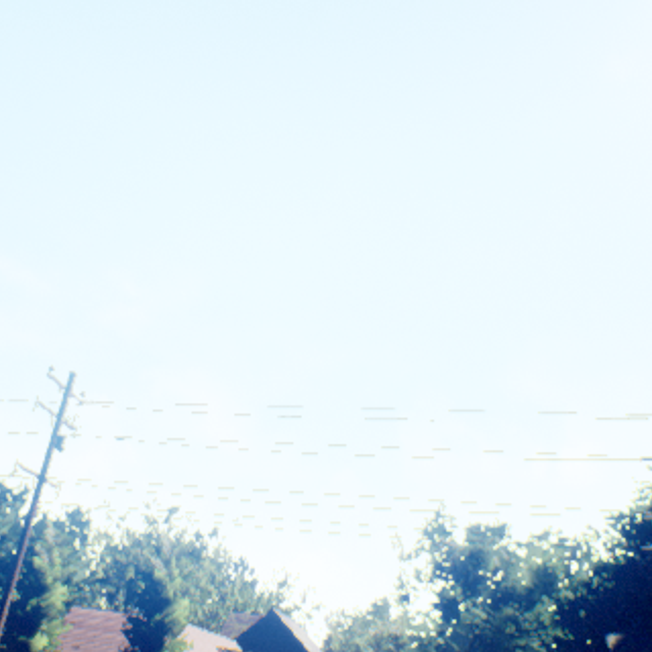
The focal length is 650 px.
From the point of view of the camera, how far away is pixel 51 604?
31.9 meters

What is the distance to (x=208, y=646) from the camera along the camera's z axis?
42969mm

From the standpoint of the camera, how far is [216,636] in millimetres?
47446

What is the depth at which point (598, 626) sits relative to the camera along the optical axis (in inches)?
2394

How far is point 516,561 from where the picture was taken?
85074 mm

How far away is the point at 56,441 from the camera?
18076mm

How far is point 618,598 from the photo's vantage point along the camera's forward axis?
199 feet

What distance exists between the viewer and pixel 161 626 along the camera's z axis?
30.6 m

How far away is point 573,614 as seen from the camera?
67332mm
